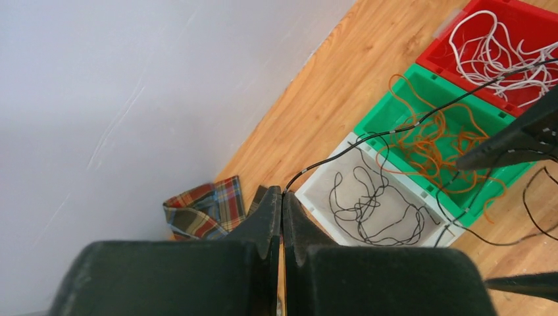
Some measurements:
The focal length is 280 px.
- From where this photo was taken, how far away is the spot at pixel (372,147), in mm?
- 373 mm.
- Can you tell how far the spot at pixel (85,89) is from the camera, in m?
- 0.334 m.
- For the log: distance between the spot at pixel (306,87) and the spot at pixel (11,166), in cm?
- 44.4 cm.
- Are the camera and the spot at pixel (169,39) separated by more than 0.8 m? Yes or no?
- No.
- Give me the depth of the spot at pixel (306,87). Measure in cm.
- 53.7 cm.
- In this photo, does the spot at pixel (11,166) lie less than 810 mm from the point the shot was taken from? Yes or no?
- Yes.
